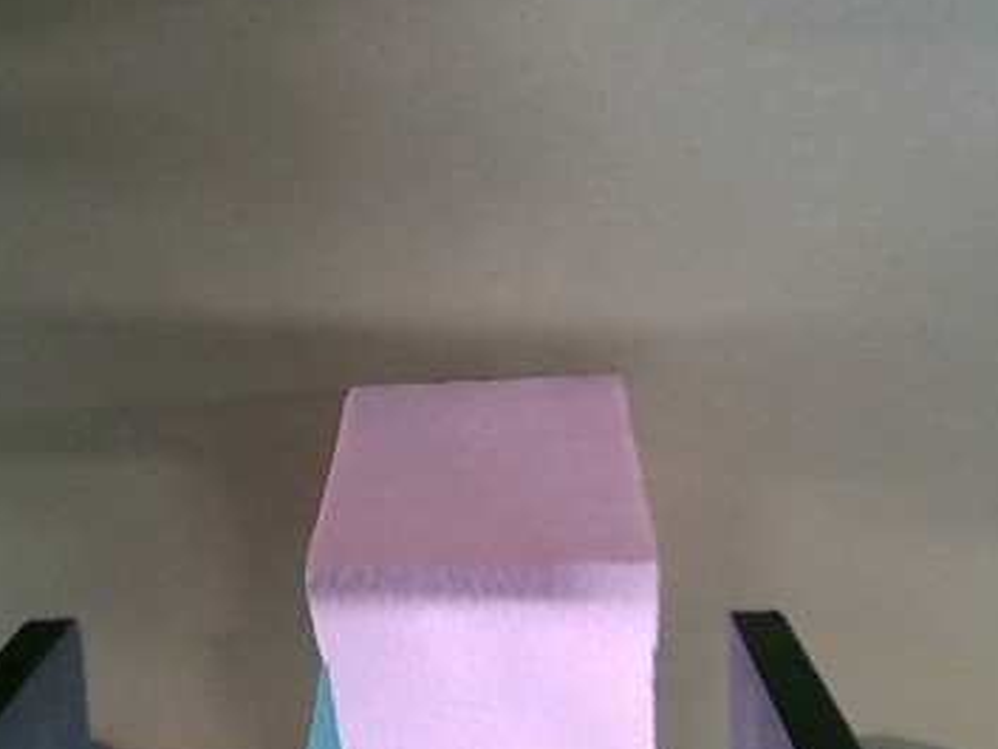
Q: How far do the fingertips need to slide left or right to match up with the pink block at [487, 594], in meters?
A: right by 0.012 m
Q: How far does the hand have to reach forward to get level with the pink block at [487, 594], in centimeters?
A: 1.2 cm
